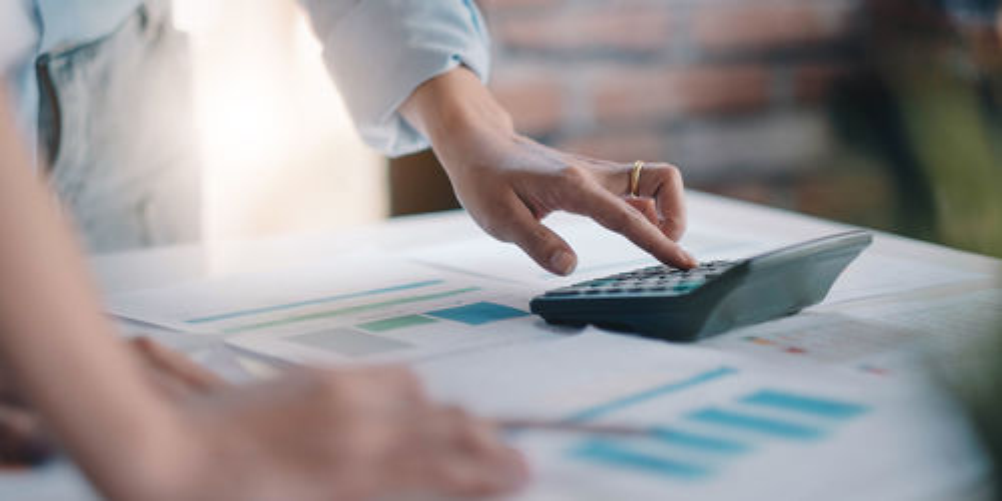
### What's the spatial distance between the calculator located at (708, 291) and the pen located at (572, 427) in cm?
15.3

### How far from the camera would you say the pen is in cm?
79.7

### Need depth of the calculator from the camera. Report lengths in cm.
91.5

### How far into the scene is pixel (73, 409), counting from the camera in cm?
68.9

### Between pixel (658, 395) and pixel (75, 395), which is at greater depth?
pixel (658, 395)

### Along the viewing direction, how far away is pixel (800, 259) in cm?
96.4

